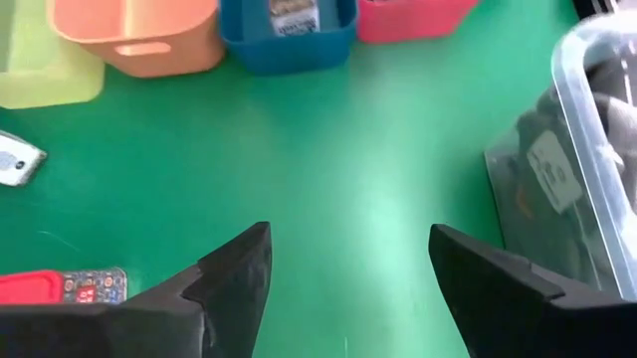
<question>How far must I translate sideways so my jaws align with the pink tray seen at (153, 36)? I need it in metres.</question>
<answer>Around 0.154 m left.</answer>
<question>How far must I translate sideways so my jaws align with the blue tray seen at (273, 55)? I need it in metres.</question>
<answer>Around 0.057 m left.</answer>
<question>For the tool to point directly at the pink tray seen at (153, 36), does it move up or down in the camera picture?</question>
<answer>The gripper should go up.</answer>
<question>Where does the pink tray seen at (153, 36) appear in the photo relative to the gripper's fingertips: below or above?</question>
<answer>The pink tray seen at (153, 36) appears above the gripper's fingertips in the photo.</answer>
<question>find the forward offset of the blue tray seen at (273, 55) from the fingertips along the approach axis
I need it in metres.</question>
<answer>Around 0.234 m to go.</answer>
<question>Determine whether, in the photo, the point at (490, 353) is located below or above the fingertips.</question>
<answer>In the photo, the point at (490, 353) is below the fingertips.</answer>
